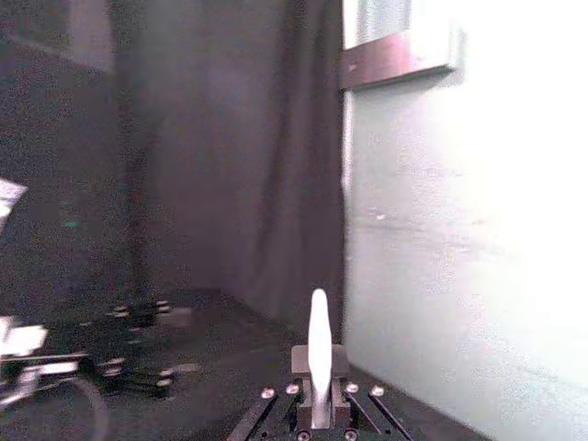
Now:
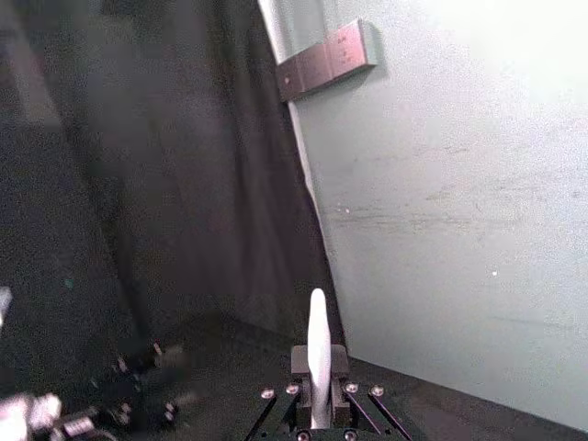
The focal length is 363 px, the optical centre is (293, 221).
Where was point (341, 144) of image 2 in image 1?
[391, 146]
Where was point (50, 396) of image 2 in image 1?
[36, 327]
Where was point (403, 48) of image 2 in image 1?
[489, 57]
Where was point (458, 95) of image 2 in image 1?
[539, 119]
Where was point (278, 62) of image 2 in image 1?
[347, 48]
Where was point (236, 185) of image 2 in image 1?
[271, 162]
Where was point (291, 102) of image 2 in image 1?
[350, 91]
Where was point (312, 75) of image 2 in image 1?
[381, 67]
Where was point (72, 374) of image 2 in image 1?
[57, 314]
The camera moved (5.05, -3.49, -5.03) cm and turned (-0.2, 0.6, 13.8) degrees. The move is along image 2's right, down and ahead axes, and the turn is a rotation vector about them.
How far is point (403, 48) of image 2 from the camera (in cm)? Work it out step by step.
Same point in image 1: (489, 57)
Lens distortion: small
Corrected for the turn = (489, 57) rotated by (0.2, -0.6, -13.8) degrees = (440, 15)
Disparity in x = 440 − 403 = 37 px
Pixels from centre = 440 − 293 = 147 px
Depth = (focal length × move right − pixels from centre × move ahead) ÷ disparity = (363 × 5.05 − 147 × (-5.03)) ÷ 37 = (1833.15 − (-739.41)) ÷ 37 = 2572.56 ÷ 37 = 69.5 cm
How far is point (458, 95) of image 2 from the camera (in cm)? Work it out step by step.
Same point in image 1: (539, 119)
Lens distortion: small
Corrected for the turn = (539, 119) rotated by (0.2, -0.6, -13.8) degrees = (503, 63)
Disparity in x = 503 − 458 = 45 px
Pixels from centre = 503 − 293 = 210 px
Depth = (focal length × move right − pixels from centre × move ahead) ÷ disparity = (363 × 5.05 − 210 × (-5.03)) ÷ 45 = (1833.15 − (-1056.3)) ÷ 45 = 2889.45 ÷ 45 = 64.2 cm
